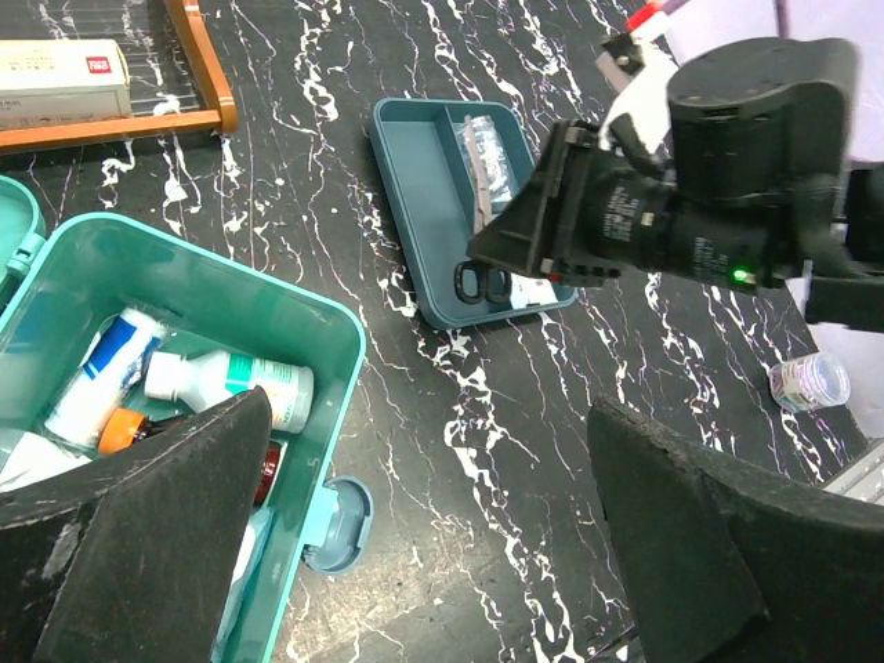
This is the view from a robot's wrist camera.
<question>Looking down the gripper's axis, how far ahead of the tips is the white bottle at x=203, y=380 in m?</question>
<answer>0.108 metres.</answer>
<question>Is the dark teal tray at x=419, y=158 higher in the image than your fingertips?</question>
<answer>Yes.</answer>
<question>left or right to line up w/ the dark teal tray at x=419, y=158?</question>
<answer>Left.</answer>
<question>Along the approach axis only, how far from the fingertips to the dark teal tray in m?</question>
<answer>0.368 metres.</answer>
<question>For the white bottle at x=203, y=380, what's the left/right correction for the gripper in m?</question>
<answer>Left: 0.139 metres.</answer>
